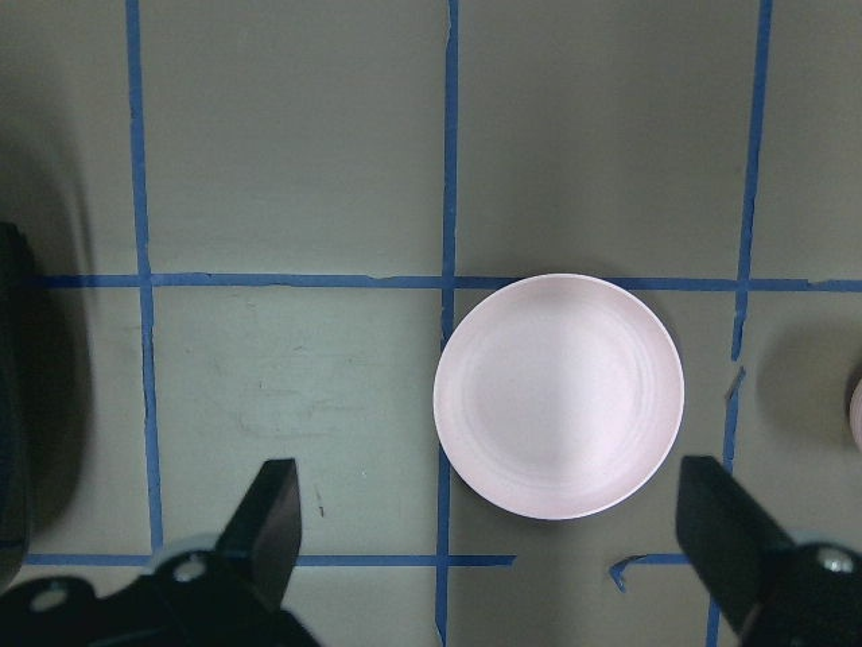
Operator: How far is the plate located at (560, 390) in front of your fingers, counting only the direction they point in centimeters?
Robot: 34.9 cm
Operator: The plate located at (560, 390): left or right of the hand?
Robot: Right
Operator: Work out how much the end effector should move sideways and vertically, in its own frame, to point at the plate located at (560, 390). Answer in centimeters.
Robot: Right by 7.8 cm / down by 9.1 cm
